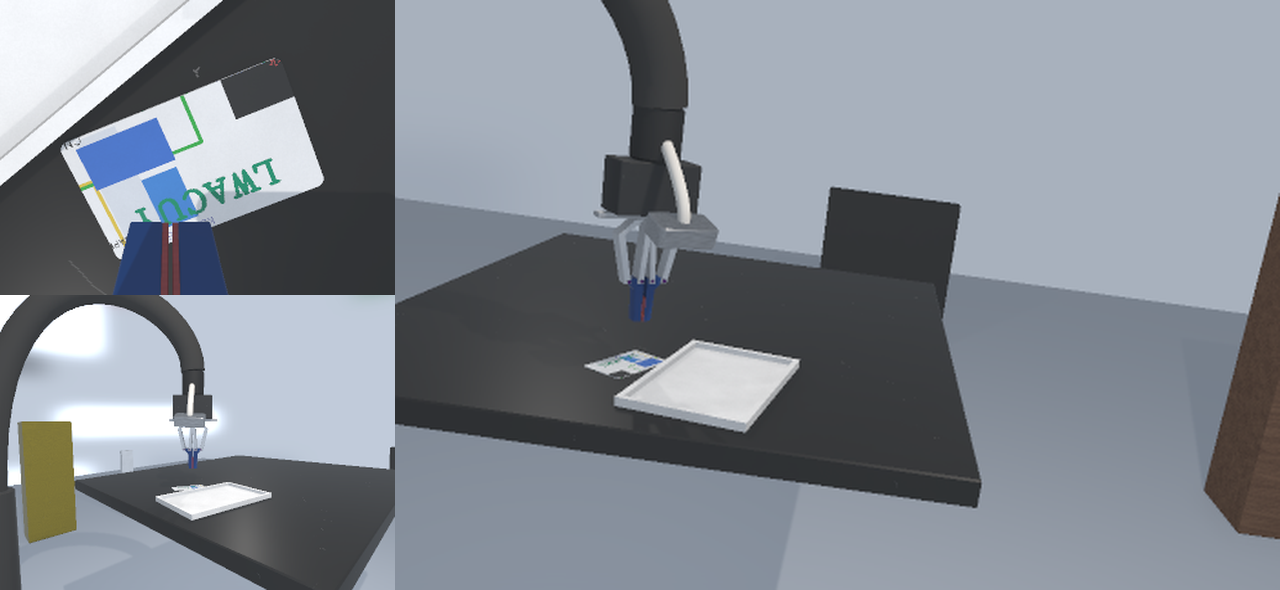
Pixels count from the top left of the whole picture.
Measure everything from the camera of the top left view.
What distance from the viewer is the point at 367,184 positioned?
0.624 feet

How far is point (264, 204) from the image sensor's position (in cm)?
19.0

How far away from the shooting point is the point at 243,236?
0.642ft

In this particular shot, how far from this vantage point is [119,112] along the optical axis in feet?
0.563

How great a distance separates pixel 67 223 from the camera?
18.8 centimetres

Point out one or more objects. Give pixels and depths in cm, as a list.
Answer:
- card (198,155): 18.0 cm

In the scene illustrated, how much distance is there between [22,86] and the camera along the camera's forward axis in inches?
6.38
